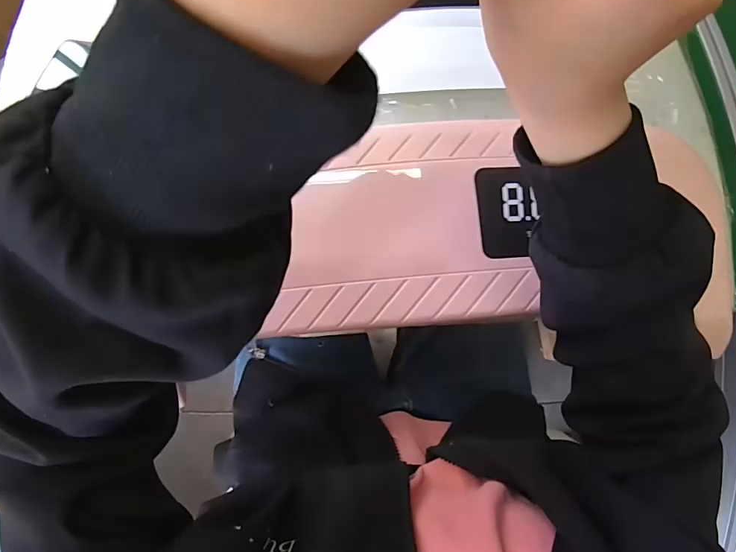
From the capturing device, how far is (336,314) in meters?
0.288

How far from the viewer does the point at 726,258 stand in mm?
287

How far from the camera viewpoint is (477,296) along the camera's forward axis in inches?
11.19

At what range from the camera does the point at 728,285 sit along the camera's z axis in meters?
0.284

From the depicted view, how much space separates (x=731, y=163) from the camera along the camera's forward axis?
1.112 feet

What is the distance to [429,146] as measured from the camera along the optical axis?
0.289m

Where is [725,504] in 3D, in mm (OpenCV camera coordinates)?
(390, 226, 333)

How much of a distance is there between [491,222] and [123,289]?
0.242 m

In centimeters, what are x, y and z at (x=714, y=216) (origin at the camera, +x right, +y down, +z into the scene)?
(27.1, -5.7, 28.4)

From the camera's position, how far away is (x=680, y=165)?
0.283 m

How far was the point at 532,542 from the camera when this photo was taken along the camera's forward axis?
0.212 m

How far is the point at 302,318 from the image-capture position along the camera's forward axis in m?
0.288

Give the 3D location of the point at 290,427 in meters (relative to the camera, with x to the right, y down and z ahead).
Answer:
(-0.074, 0.143, 0.415)
